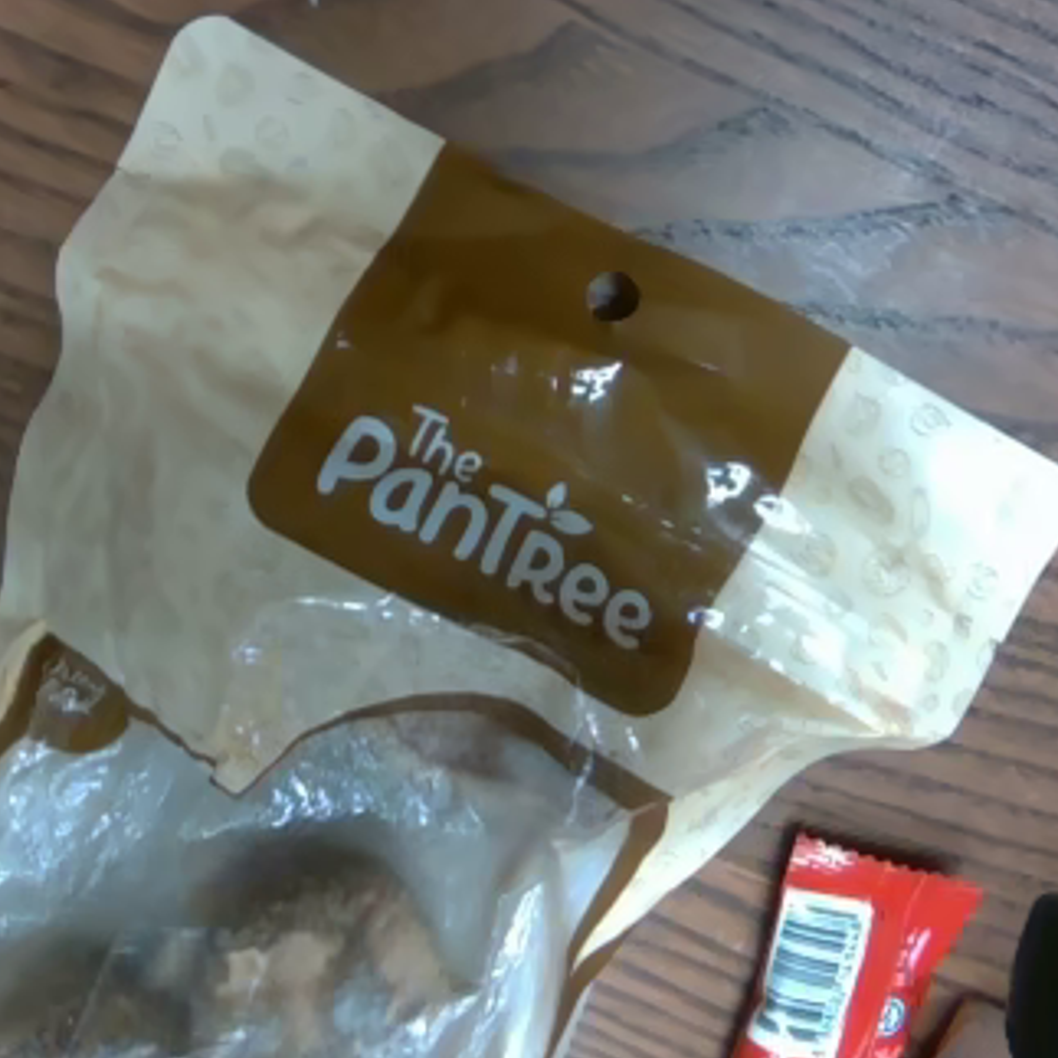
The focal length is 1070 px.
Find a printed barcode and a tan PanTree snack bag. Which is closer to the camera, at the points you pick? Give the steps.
Printed barcode: pixel (820, 931), depth ≈ 18.9 cm
Tan PanTree snack bag: pixel (509, 551), depth ≈ 15.4 cm
Comparison: 15.4 < 18.9
Answer: tan PanTree snack bag
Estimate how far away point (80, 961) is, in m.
0.185
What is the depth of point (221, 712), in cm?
17.0
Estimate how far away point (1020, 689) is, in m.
0.184
